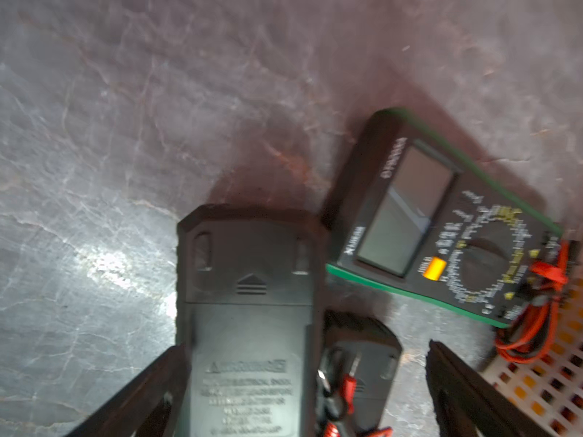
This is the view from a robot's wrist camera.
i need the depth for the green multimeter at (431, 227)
134 millimeters.
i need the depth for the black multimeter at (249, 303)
104 millimeters.
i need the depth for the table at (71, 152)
116 millimeters.
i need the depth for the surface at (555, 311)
174 millimeters.
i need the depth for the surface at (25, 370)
137 millimeters.
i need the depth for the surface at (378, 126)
120 millimeters.
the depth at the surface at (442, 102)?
143 millimeters.
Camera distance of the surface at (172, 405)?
88 millimeters.
